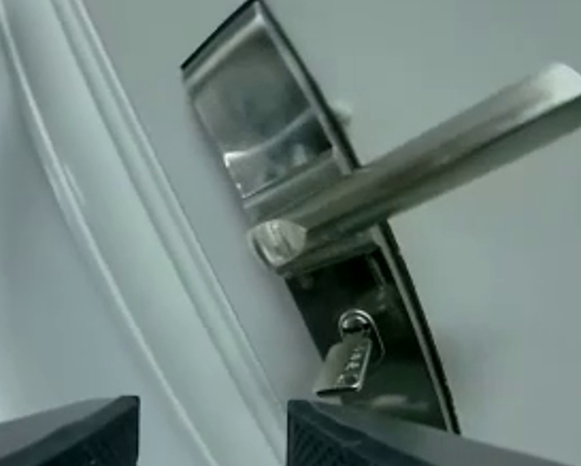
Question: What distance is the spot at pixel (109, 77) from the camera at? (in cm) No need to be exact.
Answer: Roughly 22 cm.

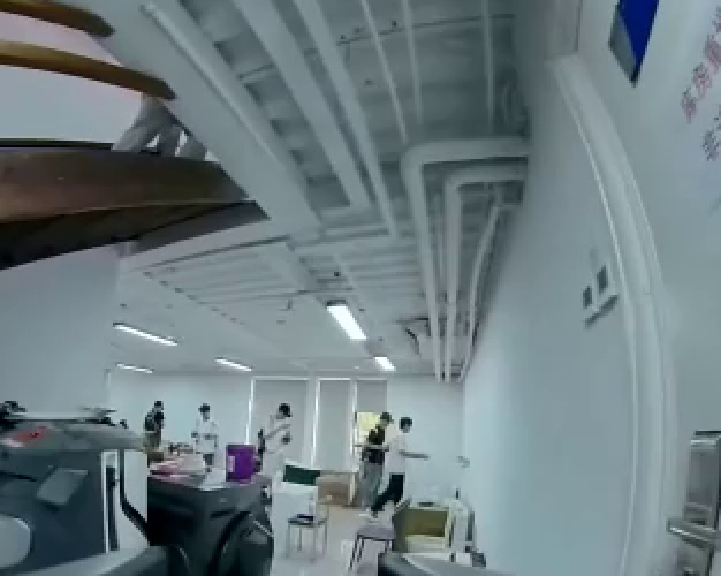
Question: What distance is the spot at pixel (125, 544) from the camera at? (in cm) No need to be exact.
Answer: Roughly 71 cm.

